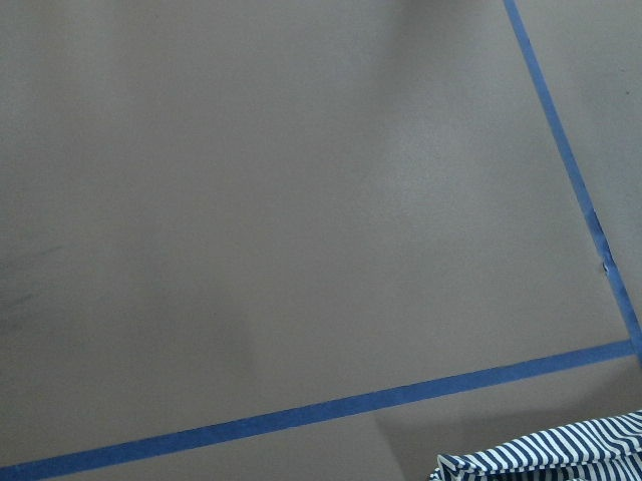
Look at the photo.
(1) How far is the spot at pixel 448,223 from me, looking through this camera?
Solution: Somewhere near 12in.
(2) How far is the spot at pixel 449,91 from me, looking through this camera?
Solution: Somewhere near 13in.
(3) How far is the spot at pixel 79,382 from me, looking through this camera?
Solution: Somewhere near 10in.
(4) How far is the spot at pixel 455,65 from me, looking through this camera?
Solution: Somewhere near 14in.
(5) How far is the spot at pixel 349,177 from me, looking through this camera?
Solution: Somewhere near 12in.
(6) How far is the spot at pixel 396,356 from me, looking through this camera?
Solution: Somewhere near 11in.
